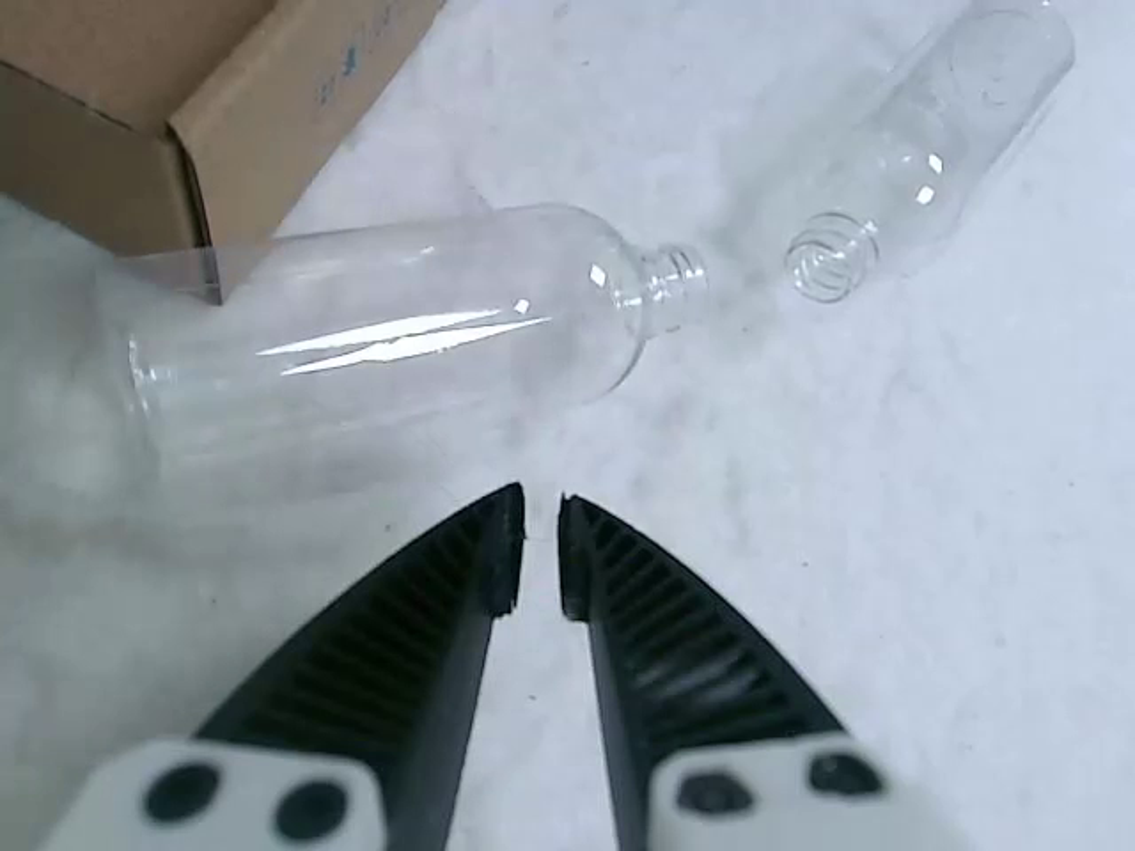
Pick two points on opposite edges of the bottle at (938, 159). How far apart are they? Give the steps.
Physical size ~ 3.5 cm
Opposite edges: (879, 107), (972, 189)
Size in the image = sqrt((972 - 879)**2 + (189 - 107)**2) = 124 px
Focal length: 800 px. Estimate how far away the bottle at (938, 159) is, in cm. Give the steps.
Depth = focal length * physical size / size in the image = 800 * 3.5 / 124 = 22.6 cm
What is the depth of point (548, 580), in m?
0.17
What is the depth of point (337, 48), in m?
0.16
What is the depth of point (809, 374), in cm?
21.3
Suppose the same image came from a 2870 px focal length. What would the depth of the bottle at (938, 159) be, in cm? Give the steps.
Depth = focal length * physical size / size in the image = 2870 * 3.5 / 124 = 81.0 cm
